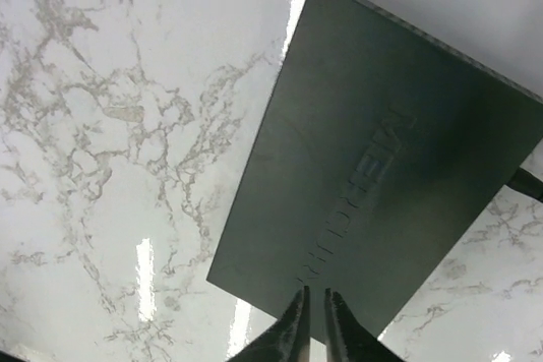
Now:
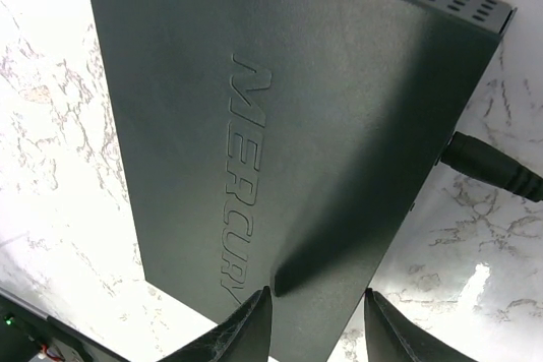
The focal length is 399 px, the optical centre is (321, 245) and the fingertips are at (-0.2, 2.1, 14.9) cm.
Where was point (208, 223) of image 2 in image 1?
[310, 221]
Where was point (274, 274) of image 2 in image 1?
[351, 267]
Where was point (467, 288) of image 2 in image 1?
[485, 275]
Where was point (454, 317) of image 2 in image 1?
[470, 299]
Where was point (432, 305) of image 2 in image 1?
[456, 291]
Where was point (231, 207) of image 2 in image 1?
[338, 209]
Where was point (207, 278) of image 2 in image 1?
[284, 272]
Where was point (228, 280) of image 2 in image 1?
[306, 272]
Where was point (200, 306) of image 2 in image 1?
[260, 303]
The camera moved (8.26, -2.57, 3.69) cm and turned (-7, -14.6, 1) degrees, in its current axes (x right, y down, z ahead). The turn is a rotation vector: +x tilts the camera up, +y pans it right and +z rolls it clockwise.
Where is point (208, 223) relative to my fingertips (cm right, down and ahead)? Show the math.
Match in image 1: (310, 221)
Lens distortion: small
Corrected for the turn = (310, 221) rotated by (7, 14.6, -1) degrees = (413, 169)
Disparity in x = 413 - 208 = 205 px
Pixels from centre = 413 - 321 = 92 px
Depth = (focal length · move right - pixels from centre · move ahead) / disparity = (399 · 8.26 - 92 · 3.69) / 205 = (3295.74 - 339.48) / 205 = 2956.26 / 205 = 14.4 cm
Right of the camera = (x - centre x) · depth / focal length = (208 - 321) · 14.4 / 399 = -4.1 cm
Down from the camera = (y - centre y) · depth / focal length = (223 - 245) · 14.4 / 399 = -0.8 cm
Offset = (right, down, depth) - fingertips = (-4.1, -0.8, 14.4) - (-0.2, 2.1, 14.9) = (-3.9, -2.9, -0.5) cm
Between the fingers? no
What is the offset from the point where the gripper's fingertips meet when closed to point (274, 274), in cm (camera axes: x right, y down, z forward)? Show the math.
Match in image 1: (351, 267)
Lens distortion: small
Corrected for the turn = (351, 267) rotated by (7, 14.6, -1) degrees = (458, 216)
Disparity in x = 458 - 274 = 184 px
Pixels from centre = 458 - 321 = 137 px
Depth = (focal length · move right - pixels from centre · move ahead) / disparity = (399 · 8.26 - 137 · 3.69) / 184 = (3295.74 - 505.53) / 184 = 2790.21 / 184 = 15.2 cm
Right of the camera = (x - centre x) · depth / focal length = (274 - 321) · 15.2 / 399 = -1.8 cm
Down from the camera = (y - centre y) · depth / focal length = (274 - 245) · 15.2 / 399 = 1.1 cm
Offset = (right, down, depth) - fingertips = (-1.8, 1.1, 15.2) - (-0.2, 2.1, 14.9) = (-1.6, -1.0, 0.3) cm
Between the fingers? maybe
